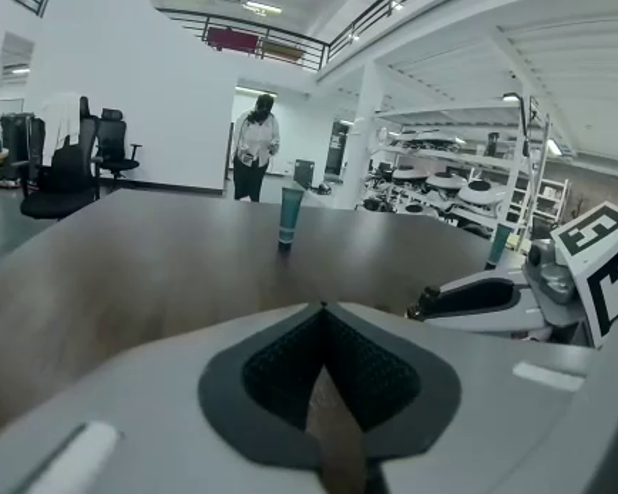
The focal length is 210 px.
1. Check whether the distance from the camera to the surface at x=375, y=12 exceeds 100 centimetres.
yes
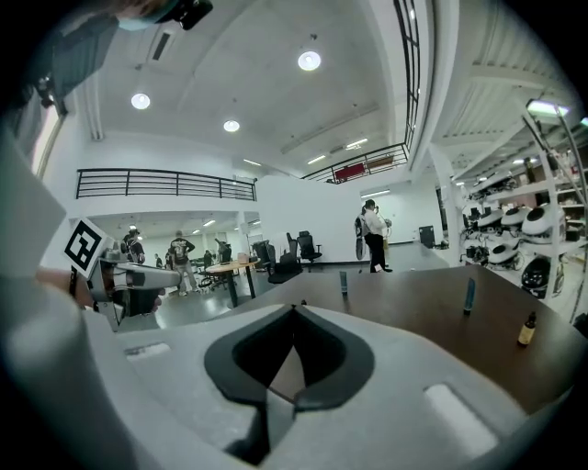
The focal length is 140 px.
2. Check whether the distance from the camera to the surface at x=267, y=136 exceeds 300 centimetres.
yes
